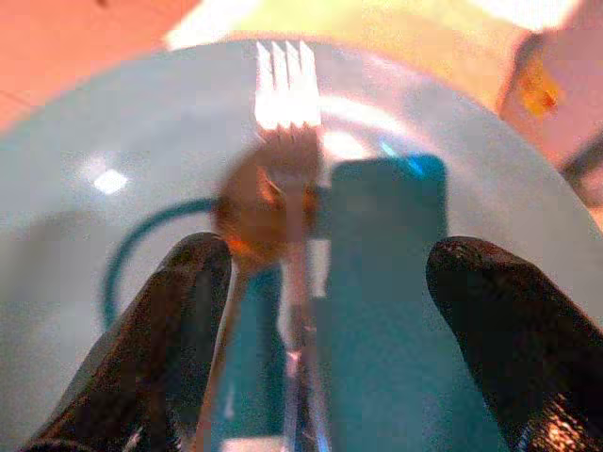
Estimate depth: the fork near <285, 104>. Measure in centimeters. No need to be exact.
15

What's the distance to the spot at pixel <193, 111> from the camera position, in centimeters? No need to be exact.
15

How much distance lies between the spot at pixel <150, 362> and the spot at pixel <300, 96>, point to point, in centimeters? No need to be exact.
12

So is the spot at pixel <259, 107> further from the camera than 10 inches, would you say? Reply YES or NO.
NO

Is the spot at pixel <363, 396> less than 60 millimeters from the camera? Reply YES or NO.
NO

